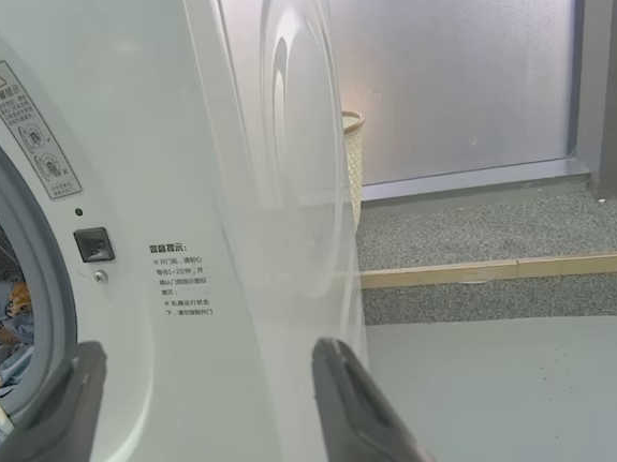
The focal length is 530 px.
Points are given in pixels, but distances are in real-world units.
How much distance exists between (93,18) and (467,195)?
3.210 feet

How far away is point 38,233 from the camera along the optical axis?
0.302 m

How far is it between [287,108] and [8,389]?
0.308 m

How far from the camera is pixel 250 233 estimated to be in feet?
0.948

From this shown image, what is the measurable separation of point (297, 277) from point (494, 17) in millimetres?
845

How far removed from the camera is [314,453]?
41.4 centimetres

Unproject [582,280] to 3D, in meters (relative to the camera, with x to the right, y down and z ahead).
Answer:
(0.416, 0.079, 0.898)

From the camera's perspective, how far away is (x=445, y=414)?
2.500 feet

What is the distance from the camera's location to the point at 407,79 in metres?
1.101

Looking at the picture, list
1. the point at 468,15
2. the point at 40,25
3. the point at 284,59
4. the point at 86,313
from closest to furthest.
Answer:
the point at 40,25, the point at 86,313, the point at 284,59, the point at 468,15

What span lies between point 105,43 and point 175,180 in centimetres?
6.9

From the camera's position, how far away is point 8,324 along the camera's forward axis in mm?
428

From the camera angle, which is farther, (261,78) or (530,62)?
(530,62)

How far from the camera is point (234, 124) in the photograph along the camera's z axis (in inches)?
10.74

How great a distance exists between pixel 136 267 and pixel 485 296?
2.450ft

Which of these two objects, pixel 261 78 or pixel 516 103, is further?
pixel 516 103

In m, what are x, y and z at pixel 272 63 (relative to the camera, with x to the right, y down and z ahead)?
(-0.025, -0.107, 0.351)

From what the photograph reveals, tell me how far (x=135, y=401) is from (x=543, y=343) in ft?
2.349

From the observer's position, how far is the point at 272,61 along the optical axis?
1.154 feet

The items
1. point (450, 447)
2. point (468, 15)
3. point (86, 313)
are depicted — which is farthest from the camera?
point (468, 15)

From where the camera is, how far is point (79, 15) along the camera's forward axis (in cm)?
23.0

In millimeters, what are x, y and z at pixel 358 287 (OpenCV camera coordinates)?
(63, 74, 708)
